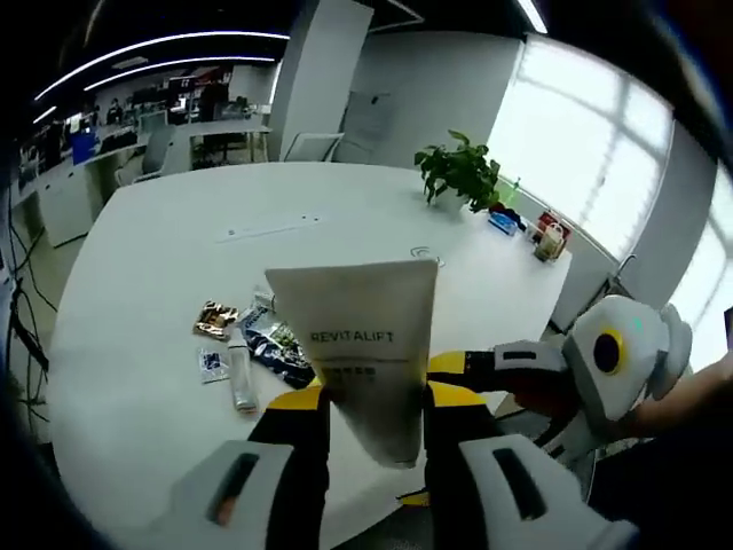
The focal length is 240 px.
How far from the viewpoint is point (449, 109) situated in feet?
7.04

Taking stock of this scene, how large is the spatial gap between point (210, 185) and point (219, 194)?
0.363 feet

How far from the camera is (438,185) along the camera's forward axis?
3.001 feet

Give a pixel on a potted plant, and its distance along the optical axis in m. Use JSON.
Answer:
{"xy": [458, 172], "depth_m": 0.812}

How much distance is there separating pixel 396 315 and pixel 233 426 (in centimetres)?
27.3

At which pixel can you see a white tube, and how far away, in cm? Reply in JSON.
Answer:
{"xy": [364, 344], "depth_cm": 8.3}

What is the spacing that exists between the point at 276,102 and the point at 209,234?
9.058 ft

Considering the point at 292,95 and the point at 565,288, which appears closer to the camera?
the point at 565,288

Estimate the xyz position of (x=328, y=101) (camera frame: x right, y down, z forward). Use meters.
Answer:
(-0.509, -2.050, 2.295)

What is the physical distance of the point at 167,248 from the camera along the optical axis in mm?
392

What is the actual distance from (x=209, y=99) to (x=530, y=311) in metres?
4.62

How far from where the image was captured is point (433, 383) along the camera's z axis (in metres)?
0.10

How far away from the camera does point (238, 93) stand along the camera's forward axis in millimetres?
3729

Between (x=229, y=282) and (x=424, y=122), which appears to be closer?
(x=229, y=282)

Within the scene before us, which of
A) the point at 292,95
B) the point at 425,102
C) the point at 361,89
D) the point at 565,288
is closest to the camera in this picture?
the point at 565,288

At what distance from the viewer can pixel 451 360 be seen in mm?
157

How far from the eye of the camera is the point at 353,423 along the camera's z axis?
0.11 m

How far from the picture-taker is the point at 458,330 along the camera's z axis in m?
0.44

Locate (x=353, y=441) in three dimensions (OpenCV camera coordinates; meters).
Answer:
(-0.022, 0.201, 0.242)
